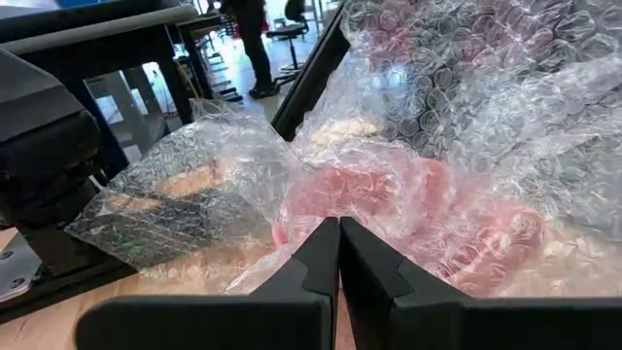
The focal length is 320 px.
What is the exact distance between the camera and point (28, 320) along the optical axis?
20.5 centimetres

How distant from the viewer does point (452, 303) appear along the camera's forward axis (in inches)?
1.51

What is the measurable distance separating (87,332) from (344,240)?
0.212 feet

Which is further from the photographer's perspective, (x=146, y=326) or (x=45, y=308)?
(x=45, y=308)

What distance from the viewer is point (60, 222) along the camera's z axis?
231 millimetres

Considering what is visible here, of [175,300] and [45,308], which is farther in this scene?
[45,308]

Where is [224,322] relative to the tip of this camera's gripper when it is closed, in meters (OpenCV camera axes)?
(-0.020, -0.003, -0.075)

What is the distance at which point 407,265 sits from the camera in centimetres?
7.1

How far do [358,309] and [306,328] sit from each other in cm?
5.1

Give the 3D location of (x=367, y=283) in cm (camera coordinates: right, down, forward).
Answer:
(1.2, 2.4, 7.2)

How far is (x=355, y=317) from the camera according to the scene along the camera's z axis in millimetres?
85

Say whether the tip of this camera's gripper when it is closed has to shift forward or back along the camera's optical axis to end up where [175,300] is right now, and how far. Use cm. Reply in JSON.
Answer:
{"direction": "back", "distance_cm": 7.5}

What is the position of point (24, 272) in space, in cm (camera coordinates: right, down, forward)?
(-21.7, 7.1, 23.4)

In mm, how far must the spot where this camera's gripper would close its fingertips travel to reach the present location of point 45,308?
230

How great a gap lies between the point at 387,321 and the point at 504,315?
0.029 metres

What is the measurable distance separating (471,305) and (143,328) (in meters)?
0.037

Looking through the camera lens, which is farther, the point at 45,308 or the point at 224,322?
the point at 45,308

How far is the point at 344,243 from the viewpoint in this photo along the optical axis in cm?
9.0

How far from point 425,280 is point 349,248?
26mm

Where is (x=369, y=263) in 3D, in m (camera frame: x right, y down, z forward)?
(0.013, 0.020, 0.072)

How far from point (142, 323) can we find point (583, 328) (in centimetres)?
5.0

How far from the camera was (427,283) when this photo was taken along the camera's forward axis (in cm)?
6.3

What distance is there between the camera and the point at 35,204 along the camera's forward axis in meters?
0.221

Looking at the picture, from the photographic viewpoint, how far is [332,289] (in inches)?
2.42
